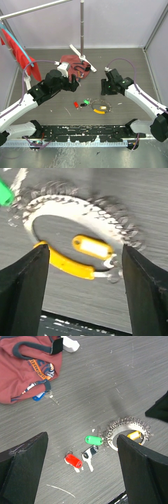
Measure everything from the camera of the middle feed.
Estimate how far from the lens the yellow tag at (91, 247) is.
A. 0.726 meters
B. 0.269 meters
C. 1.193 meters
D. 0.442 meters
B. 0.269 meters

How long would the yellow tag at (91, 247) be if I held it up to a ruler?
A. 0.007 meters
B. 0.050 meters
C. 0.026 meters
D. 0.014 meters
B. 0.050 meters

